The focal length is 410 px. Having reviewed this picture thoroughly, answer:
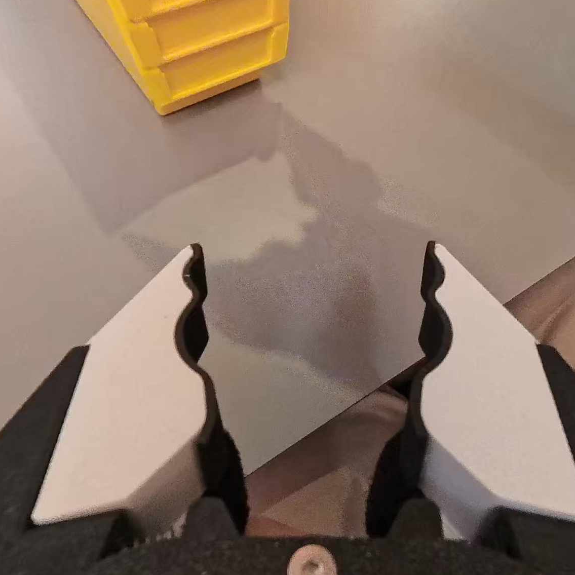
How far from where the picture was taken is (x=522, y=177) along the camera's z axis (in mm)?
280

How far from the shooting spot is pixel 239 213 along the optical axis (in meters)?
0.258

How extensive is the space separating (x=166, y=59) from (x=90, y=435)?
0.729 feet

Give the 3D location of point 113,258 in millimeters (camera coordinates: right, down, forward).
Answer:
(-97, -17, 241)

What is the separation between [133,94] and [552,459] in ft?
1.040

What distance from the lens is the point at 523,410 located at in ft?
0.237

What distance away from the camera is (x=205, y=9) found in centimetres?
22.4

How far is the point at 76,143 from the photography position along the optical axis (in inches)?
10.75

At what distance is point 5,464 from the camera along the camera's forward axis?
0.070 meters

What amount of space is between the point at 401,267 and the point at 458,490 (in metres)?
0.193

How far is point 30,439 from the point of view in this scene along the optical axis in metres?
0.073

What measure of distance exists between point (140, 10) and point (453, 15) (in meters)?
0.284

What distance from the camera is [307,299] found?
23.6 centimetres

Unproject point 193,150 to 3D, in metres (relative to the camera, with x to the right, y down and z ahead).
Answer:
(-0.060, -0.091, 0.276)

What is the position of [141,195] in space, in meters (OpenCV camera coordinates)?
(-0.088, -0.057, 0.259)

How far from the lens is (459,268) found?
11.4cm
